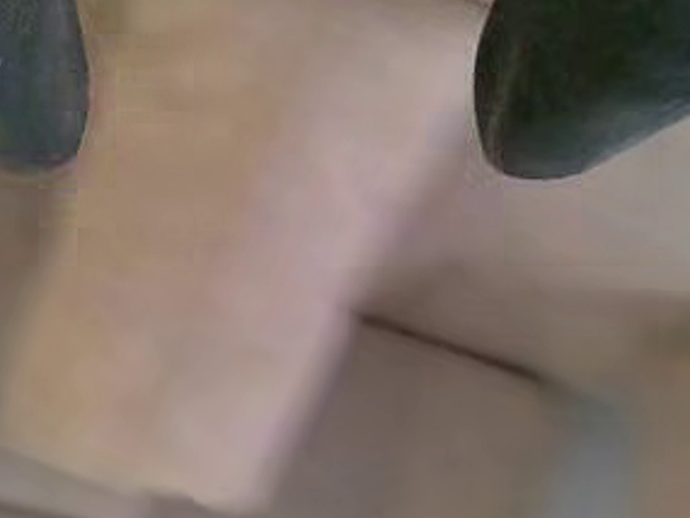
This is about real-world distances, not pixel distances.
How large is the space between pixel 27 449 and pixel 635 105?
34.57 inches

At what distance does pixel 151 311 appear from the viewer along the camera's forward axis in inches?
32.34

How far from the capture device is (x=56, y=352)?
33.24 inches

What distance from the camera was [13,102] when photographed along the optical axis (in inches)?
3.10

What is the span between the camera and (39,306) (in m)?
0.852

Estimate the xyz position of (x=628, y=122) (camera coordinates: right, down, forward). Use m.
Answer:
(0.024, -0.012, 0.088)

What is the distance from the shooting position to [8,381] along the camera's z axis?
881mm

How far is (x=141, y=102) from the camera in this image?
757 mm

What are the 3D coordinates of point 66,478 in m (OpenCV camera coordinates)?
(-0.272, 0.215, 0.932)

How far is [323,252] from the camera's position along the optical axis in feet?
2.708

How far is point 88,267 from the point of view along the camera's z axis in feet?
2.690

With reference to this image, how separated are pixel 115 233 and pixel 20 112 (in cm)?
74.2

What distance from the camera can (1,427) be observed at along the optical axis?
2.911 feet

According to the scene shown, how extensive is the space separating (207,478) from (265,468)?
63 mm

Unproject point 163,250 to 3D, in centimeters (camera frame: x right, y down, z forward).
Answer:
(-15.1, -0.7, 80.2)
